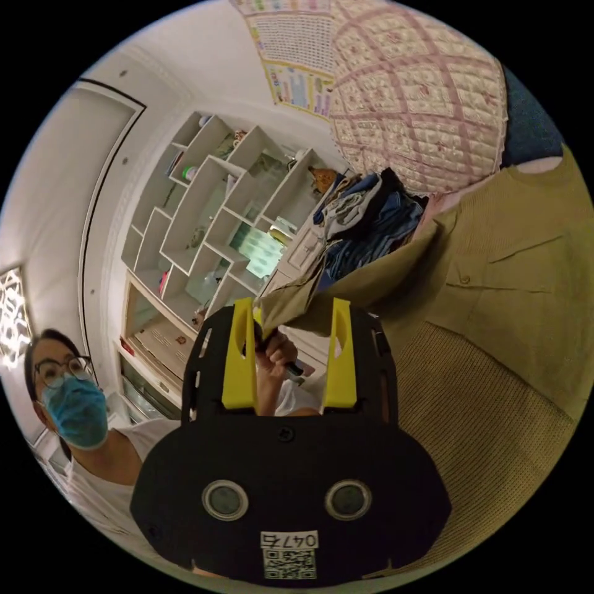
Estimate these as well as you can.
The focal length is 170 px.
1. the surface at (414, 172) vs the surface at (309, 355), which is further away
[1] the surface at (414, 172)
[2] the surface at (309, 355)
2
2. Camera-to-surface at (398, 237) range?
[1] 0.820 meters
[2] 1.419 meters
1
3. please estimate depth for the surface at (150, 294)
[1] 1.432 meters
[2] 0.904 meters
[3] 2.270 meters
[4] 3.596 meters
3
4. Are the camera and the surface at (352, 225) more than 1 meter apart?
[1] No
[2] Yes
1
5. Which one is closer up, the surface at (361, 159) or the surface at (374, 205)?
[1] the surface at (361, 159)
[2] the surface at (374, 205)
2
